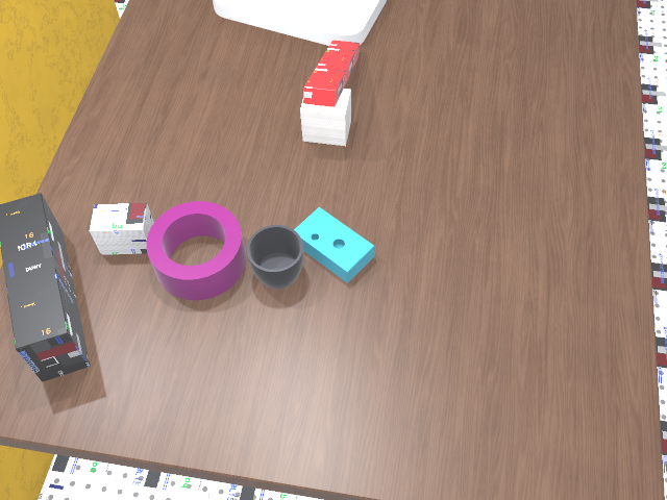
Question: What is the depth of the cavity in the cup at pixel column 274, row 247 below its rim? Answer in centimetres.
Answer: around 4.6 centimeters

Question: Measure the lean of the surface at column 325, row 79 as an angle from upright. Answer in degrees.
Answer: around 64 deg

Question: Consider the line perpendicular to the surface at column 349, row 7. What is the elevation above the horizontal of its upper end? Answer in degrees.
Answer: around 90 deg

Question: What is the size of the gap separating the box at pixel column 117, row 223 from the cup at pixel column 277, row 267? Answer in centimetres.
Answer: around 13.0 centimeters

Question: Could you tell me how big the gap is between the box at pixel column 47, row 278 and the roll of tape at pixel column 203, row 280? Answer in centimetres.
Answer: around 9.9 centimeters

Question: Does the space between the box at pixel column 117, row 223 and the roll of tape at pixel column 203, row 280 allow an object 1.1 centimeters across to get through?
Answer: no

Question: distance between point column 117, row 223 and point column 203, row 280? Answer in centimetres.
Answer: around 13.4 centimeters

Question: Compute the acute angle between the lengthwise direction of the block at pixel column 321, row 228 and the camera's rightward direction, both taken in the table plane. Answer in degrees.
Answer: around 42 deg

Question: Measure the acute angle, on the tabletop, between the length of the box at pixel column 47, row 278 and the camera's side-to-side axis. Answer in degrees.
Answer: around 70 deg

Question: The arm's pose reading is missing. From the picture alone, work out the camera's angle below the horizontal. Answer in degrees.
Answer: around 56 deg

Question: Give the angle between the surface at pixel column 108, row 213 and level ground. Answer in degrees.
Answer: around 0 deg

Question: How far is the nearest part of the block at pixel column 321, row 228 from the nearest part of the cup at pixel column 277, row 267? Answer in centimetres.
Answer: around 1.2 centimeters

